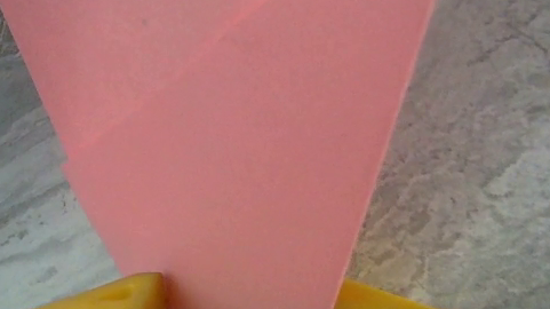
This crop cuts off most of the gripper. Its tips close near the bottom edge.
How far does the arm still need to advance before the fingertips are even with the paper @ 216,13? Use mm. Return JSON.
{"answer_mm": 28}
